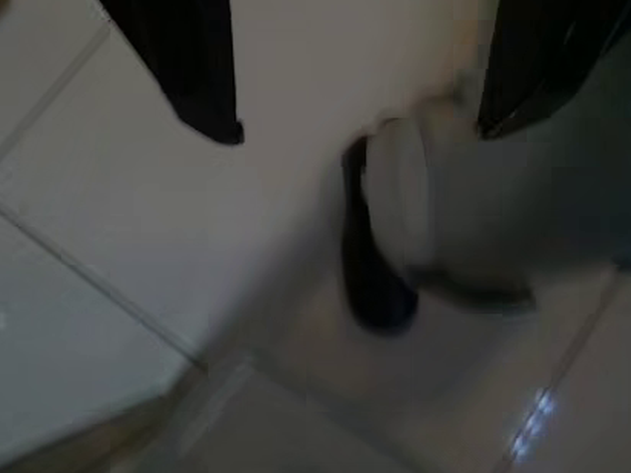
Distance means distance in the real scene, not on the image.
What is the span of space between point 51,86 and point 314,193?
280mm

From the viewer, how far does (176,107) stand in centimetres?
9.3

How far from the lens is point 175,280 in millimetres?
579

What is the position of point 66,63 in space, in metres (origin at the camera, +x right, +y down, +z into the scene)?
(-0.246, -0.171, 0.584)

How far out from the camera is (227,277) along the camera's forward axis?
58.1 cm

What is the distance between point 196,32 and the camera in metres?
0.08

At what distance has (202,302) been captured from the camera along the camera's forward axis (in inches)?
22.80

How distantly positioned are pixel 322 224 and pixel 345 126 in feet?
0.33

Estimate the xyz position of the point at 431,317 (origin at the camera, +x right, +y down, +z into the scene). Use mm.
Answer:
(112, 78, 593)

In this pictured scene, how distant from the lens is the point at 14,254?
1.895 ft

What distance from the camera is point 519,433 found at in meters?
0.59

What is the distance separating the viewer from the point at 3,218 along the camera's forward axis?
57.8 cm

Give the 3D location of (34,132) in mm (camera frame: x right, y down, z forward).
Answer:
(-275, -102, 582)

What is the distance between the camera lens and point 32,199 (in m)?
0.58
